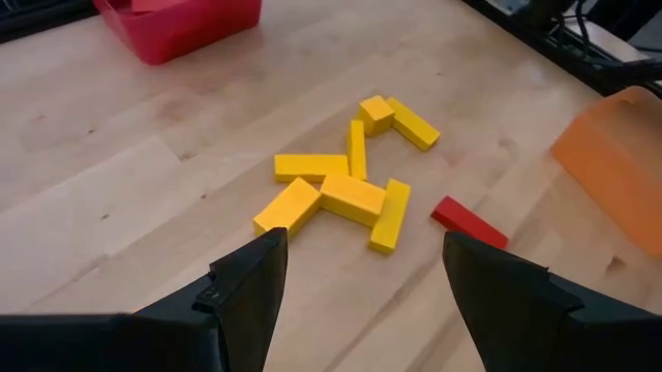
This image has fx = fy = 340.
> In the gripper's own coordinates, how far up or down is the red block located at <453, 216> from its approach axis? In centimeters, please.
The gripper's vertical error to the red block located at <453, 216>, expressed in its own frame, is 8.6 cm down.
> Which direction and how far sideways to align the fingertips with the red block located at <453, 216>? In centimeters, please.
Approximately 11.0 cm to the right.
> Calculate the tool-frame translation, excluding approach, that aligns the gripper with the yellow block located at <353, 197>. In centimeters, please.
Shift 0.7 cm to the right and 5.9 cm down.
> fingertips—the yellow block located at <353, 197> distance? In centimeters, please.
About 20.5 cm straight-line.
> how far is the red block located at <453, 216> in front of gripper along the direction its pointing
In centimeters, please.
21.3 cm from the fingertips.
